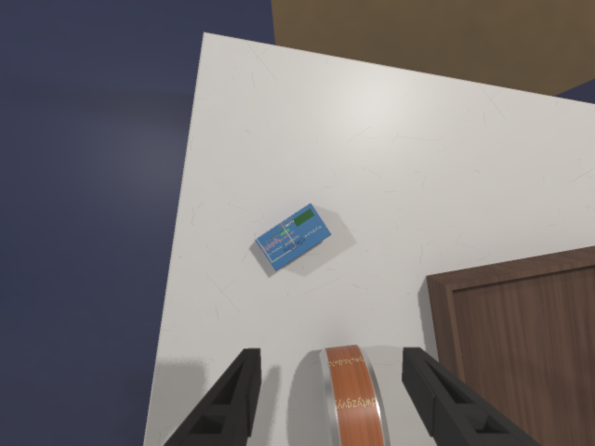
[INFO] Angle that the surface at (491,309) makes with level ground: 0°
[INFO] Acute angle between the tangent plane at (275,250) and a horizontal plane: 0°
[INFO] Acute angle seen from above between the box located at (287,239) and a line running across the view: 33°
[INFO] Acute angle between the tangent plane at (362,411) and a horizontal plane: 35°
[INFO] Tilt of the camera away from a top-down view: 3°
